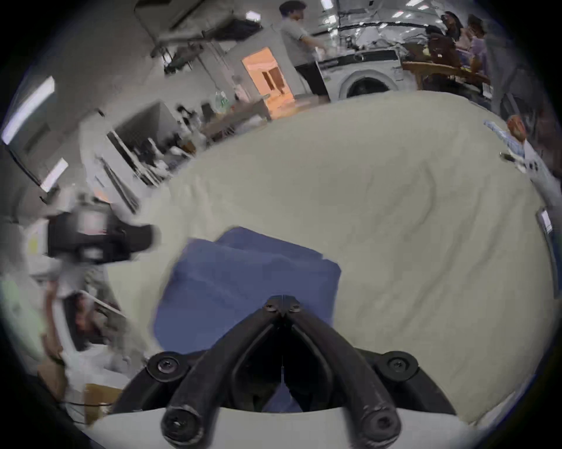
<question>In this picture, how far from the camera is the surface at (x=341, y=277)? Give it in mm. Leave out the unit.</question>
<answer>155</answer>
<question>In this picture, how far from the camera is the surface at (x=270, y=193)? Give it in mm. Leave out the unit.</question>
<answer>304</answer>
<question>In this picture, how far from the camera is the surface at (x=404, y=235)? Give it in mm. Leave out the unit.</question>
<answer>151</answer>
